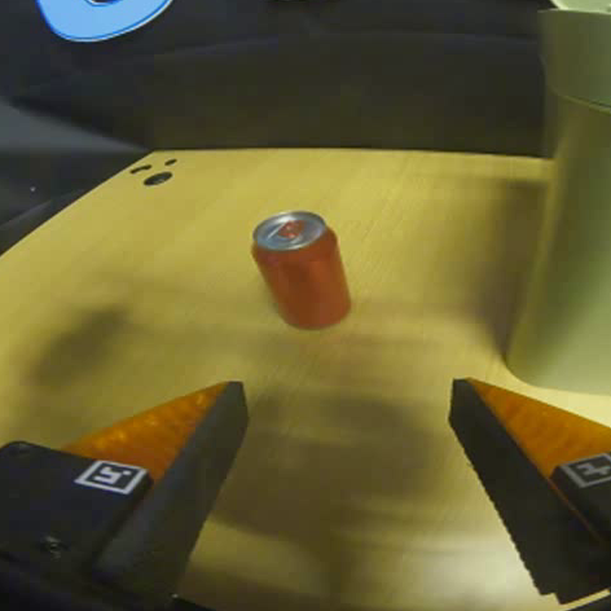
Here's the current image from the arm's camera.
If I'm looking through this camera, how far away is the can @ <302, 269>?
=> 0.275 m or so.
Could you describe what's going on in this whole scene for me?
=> A gripper with two black and orange fingers is reaching over a light wooden table toward a red can with a silver top. A tall, pale greenish container stands on the right, and the background is dark with part of a blue shape at the top left.
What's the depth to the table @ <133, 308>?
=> It's roughly 0.367 m from the lens.
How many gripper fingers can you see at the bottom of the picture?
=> There are two gripper fingers.
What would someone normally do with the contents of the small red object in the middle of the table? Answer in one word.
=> Drink
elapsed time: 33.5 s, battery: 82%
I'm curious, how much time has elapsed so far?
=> The elapsed time is 33.5 s.
